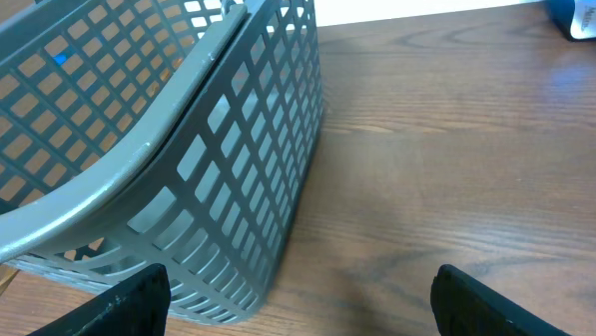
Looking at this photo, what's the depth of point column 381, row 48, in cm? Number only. 62.5
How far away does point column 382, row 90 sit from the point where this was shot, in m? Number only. 0.544
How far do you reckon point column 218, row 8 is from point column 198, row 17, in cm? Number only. 3.9
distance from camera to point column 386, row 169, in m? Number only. 0.440
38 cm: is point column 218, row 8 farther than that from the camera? Yes.
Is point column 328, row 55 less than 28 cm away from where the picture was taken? No.
